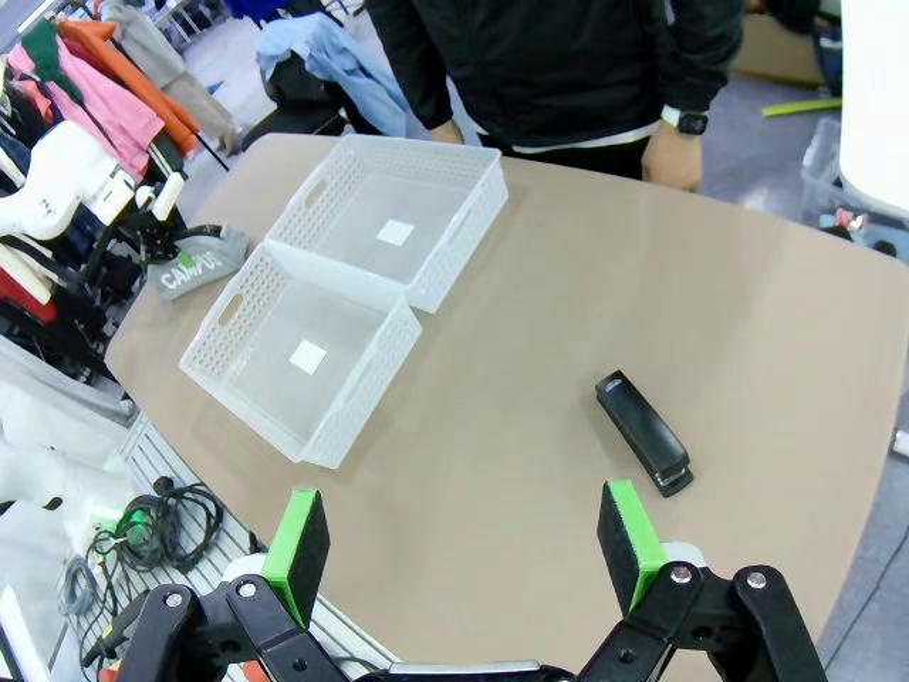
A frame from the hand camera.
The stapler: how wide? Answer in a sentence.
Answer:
The real width of the stapler is roughly 3.4 cm.
